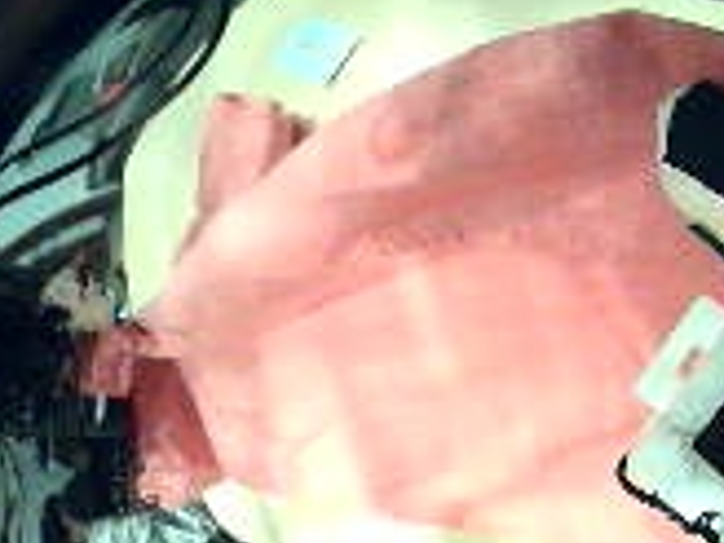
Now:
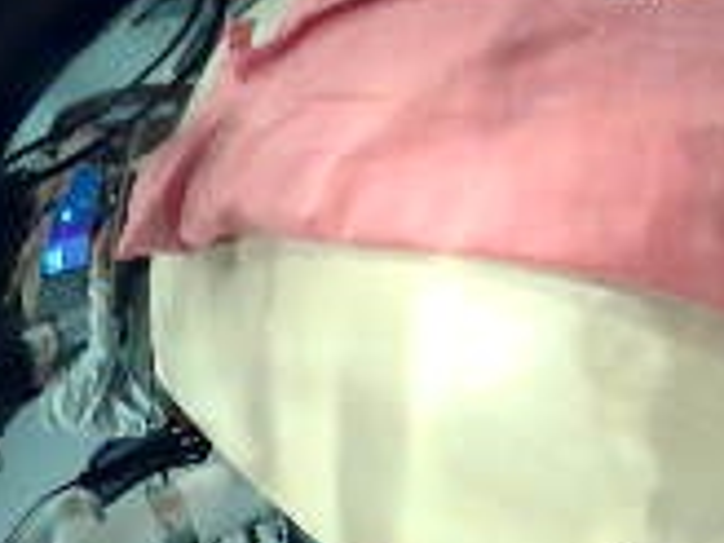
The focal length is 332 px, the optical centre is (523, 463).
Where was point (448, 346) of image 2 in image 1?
out of view
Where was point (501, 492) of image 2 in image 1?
out of view
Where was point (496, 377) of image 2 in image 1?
out of view
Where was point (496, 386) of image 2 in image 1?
out of view
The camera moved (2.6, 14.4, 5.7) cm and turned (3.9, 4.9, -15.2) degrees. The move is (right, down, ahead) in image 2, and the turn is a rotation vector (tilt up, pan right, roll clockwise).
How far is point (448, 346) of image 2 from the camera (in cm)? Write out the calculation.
Match in image 1: out of view, so can't triangulate
Estimated depth ≈ 15.6 cm
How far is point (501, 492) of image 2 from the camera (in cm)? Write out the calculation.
Match in image 1: out of view, so can't triangulate
Estimated depth ≈ 17.4 cm
